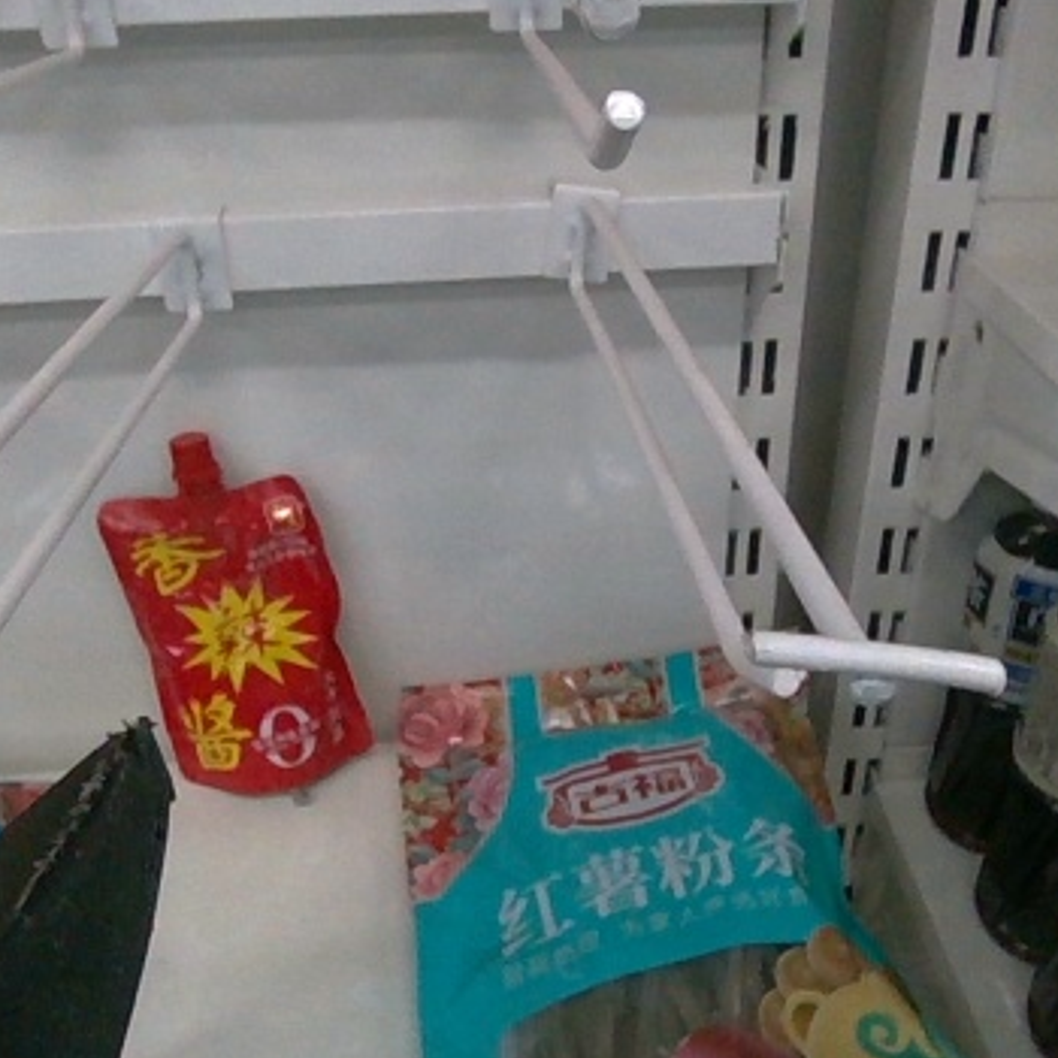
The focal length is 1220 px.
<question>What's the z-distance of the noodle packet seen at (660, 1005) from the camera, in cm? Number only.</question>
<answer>41.6</answer>
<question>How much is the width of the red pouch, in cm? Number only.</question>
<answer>8.6</answer>
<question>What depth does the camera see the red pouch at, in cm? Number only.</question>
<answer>52.8</answer>
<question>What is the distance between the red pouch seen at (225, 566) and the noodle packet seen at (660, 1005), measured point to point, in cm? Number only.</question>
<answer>25.6</answer>
